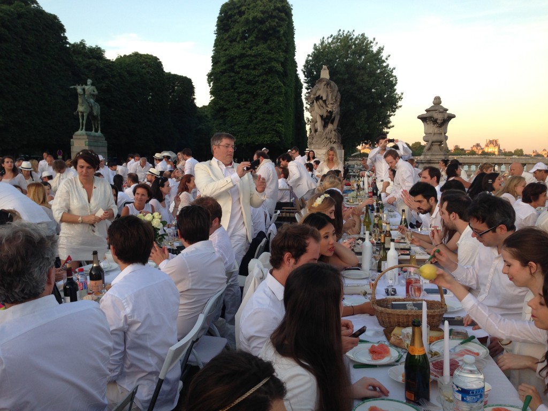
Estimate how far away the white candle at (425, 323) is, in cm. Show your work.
Edges: (424, 301), (424, 349)
Real size ≈ 22.7 cm
Apparent size = 349 − 301 = 48 px
Focal length ≈ 440 px
Depth = focal length × real size / apparent size = 440 × 22.7 / 48 = 208.1 cm
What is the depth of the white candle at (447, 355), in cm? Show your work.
Edges: (446, 320), (446, 384)
Real size ≈ 26.5 cm
Apparent size = 384 − 320 = 64 px
Depth = focal length × real size / apparent size = 440 × 26.5 / 64 = 182.2 cm
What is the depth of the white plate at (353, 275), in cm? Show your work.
Edges: (342, 274), (369, 274)
Real size ≈ 23.7 cm
Apparent size = 369 − 342 = 27 px
Depth = focal length × real size / apparent size = 440 × 23.7 / 27 = 386.2 cm
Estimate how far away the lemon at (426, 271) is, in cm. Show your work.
Edges: (418, 271), (437, 271)
Real size ≈ 9.6 cm
Apparent size = 437 − 418 = 19 px
Depth = focal length × real size / apparent size = 440 × 9.6 / 19 = 222.3 cm
